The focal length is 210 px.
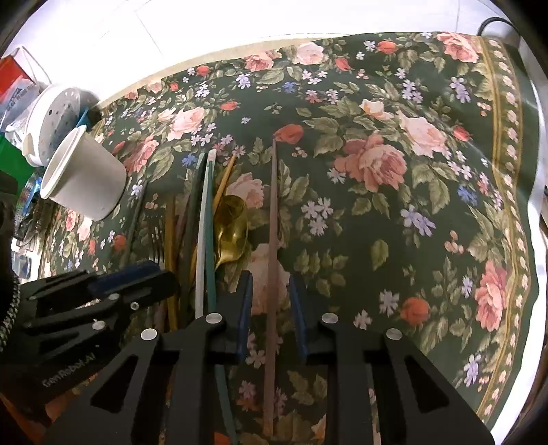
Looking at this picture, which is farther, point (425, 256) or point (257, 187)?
point (257, 187)

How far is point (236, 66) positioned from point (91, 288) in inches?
12.05

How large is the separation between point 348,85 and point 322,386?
27.9 centimetres

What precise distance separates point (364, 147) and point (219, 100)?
180 mm

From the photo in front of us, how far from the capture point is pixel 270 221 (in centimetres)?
15.2

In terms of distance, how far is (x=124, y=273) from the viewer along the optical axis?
119 mm

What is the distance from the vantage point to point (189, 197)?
178 millimetres

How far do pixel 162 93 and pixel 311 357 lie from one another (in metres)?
0.400

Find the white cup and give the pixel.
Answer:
(84, 180)

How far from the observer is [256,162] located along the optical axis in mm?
174

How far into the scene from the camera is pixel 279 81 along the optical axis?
21.2cm

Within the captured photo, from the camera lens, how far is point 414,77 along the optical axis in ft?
0.464

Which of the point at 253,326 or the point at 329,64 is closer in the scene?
the point at 253,326

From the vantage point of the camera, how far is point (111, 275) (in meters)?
0.114

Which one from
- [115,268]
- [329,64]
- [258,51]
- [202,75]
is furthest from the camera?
[202,75]

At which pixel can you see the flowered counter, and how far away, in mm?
[394, 192], 134 mm

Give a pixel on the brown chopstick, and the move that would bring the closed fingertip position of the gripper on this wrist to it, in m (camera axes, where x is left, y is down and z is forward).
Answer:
(273, 240), offset (-0.003, -0.027, 0.016)

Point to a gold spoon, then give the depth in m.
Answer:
[233,229], 0.147 m

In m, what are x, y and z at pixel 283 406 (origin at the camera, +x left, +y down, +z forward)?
(-0.010, 0.120, 0.103)

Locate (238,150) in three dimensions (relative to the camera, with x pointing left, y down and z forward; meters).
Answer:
(0.027, -0.069, 0.183)

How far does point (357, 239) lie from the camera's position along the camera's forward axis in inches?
5.01
